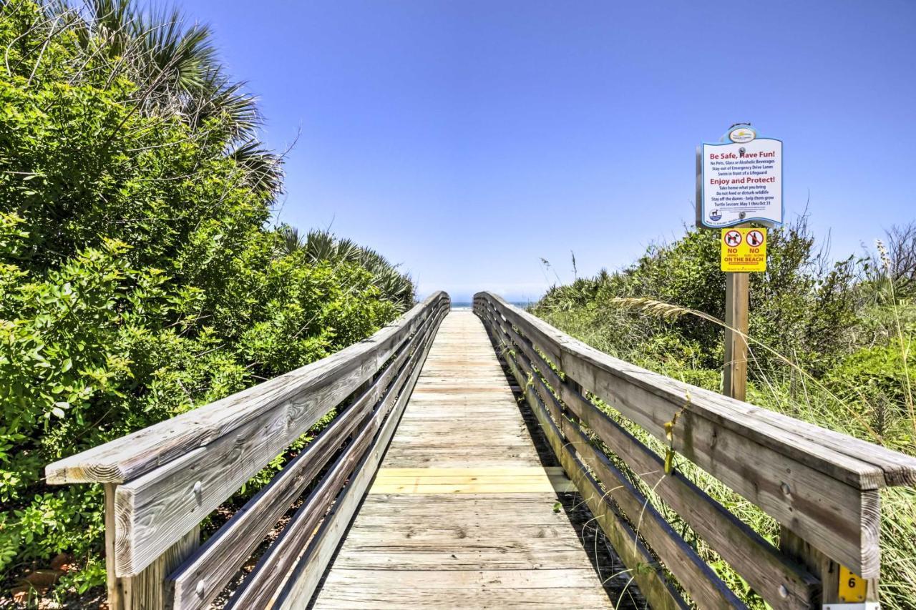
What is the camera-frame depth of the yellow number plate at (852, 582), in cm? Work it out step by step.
Opposite edges: (844, 567), (845, 602)
Actual size parallel to the image plane ≈ 7.9 cm
Size in the image = √((845 − 844)² + (602 − 567)²) = 35 px
Focal length ≈ 470 px
Distance from the camera = focal length × actual size ÷ size in the image = 470 × 7.9 ÷ 35 = 106.1 cm
